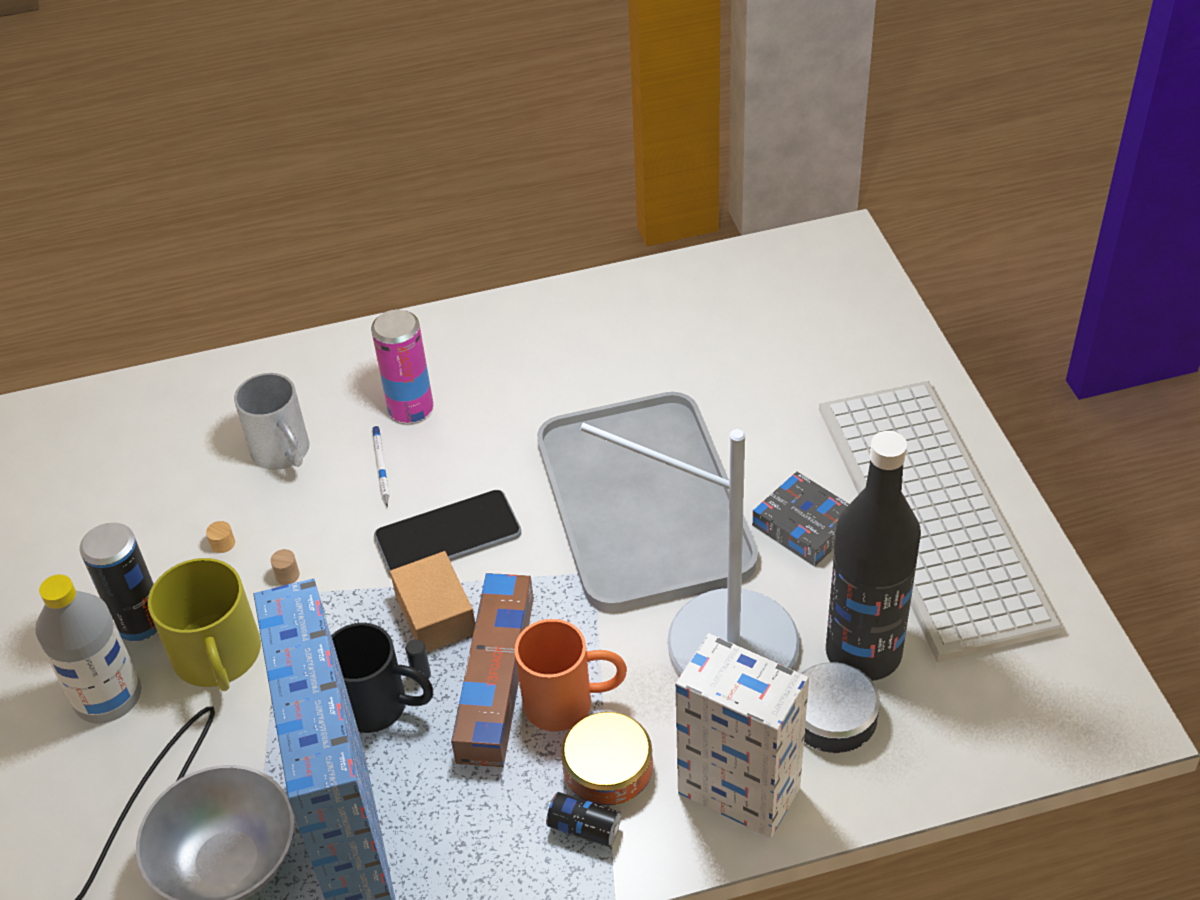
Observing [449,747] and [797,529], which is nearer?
[449,747]

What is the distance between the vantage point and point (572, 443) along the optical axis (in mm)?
1819

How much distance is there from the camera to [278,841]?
1.484 metres

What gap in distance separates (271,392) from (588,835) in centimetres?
64.8

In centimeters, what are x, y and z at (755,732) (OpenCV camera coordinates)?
(13.1, 23.7, 137.0)

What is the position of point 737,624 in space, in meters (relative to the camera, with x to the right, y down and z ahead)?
(0.134, 0.170, 1.591)

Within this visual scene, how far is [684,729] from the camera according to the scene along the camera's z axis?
1.430m

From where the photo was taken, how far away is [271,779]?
1.490 m

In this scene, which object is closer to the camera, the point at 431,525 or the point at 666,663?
the point at 666,663

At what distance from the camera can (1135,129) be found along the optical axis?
2333 millimetres

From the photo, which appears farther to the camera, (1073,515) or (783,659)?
(1073,515)

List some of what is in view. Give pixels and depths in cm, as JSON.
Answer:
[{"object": "mug", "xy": [272, 421], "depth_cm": 176.4}]

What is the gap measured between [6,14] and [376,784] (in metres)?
2.742

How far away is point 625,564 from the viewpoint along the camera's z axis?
1.699 metres

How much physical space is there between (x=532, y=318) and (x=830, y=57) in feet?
3.556

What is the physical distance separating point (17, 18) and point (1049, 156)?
227.8 cm

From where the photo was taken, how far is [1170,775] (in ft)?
5.026

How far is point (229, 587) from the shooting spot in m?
1.642
